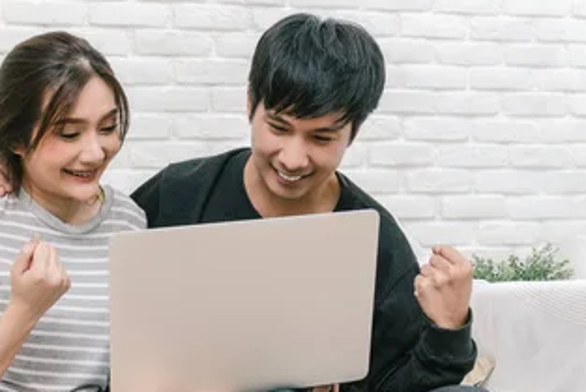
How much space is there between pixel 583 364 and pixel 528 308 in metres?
0.15

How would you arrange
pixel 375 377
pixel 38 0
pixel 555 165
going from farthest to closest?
pixel 555 165, pixel 38 0, pixel 375 377

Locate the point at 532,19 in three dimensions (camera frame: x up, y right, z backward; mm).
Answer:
(431, 585, -2871)

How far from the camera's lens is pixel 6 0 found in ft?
7.93

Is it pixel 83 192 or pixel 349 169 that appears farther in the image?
pixel 349 169

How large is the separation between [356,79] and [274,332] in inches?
15.3

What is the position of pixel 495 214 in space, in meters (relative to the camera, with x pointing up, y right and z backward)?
(-0.05, 0.49, -2.83)

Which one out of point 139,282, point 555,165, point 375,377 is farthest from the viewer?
point 555,165

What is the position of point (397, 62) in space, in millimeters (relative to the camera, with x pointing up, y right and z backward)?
(316, 248, -2754)

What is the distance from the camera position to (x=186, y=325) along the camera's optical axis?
52.5 inches

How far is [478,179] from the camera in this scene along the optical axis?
111 inches

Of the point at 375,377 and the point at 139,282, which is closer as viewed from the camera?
the point at 139,282

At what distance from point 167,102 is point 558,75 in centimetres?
100

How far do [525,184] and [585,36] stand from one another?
15.9 inches

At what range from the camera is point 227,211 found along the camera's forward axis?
5.58 feet

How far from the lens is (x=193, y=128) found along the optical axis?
8.41 feet

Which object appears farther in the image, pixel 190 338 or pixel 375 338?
pixel 375 338

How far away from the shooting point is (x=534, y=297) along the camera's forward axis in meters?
1.87

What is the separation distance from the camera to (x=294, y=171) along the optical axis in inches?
63.1

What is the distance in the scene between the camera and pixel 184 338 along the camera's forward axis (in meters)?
1.34

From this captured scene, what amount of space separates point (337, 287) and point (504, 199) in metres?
1.51

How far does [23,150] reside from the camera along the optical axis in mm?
1498

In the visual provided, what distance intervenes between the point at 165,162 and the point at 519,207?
0.90 metres
